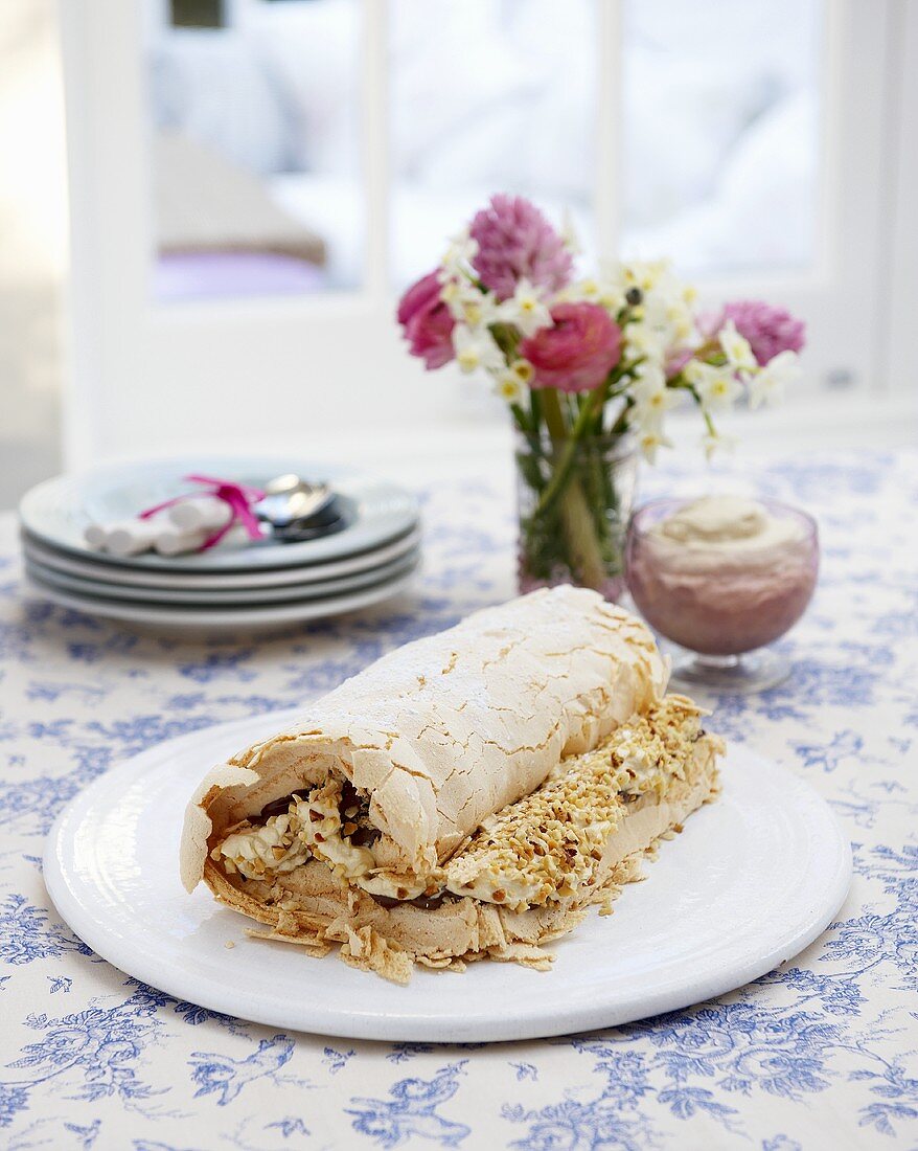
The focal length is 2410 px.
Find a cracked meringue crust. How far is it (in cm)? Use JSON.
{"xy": [458, 791], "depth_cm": 110.9}
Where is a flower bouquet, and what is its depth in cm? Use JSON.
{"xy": [588, 376], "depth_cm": 141.1}
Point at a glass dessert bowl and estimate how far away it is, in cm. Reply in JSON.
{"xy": [723, 585], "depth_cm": 138.2}
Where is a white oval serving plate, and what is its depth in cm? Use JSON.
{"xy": [590, 982], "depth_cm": 106.5}
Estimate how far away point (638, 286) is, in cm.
145.0
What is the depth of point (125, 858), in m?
1.171
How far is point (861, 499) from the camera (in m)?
1.803
